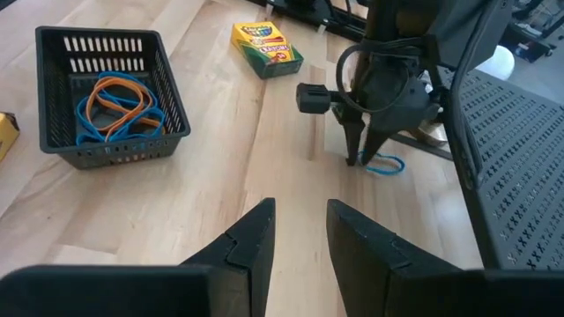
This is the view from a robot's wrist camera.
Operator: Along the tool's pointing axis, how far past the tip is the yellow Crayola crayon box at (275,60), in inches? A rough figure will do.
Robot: Approximately 13 in.
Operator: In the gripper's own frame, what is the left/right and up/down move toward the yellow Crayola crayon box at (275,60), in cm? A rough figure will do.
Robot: Move the gripper 2 cm to the left and 5 cm up.
